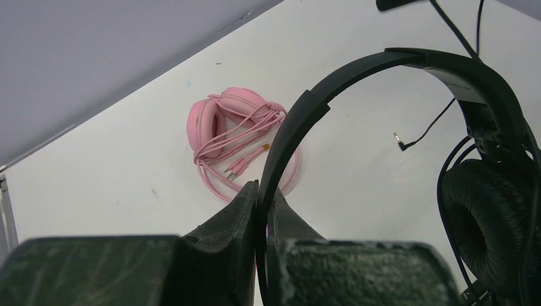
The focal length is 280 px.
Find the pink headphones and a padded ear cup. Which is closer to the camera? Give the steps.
Pink headphones: at (239, 105), depth: about 46.3 cm
Padded ear cup: at (487, 194), depth: about 12.5 cm
Compare the depths: 12.5 < 46.3
Closer to the camera: padded ear cup
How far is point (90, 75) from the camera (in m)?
0.59
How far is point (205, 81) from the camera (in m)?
0.63
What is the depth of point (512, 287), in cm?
11.9
